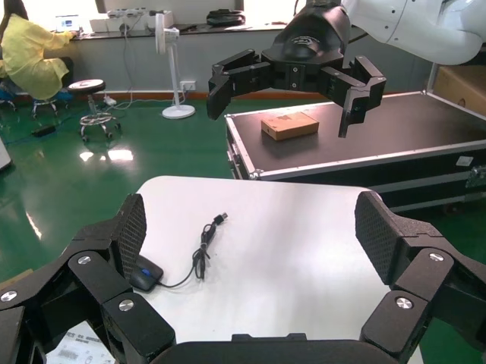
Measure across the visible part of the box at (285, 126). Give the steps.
Real span ≈ 26.0 cm
Edges: (264, 131), (315, 120)
Span in the image = sqrt((315 - 264)^2 + (131 - 120)^2) = 52 px
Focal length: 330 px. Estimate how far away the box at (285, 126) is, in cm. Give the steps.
Distance = focal length * real span / span in the image = 330 * 26.0 / 52 = 165.0 cm
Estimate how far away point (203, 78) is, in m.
3.467
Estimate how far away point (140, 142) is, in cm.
283.1
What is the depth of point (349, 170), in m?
1.406
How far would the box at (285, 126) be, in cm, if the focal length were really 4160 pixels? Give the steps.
Distance = focal length * real span / span in the image = 4160 * 26.0 / 52 = 2080.0 cm
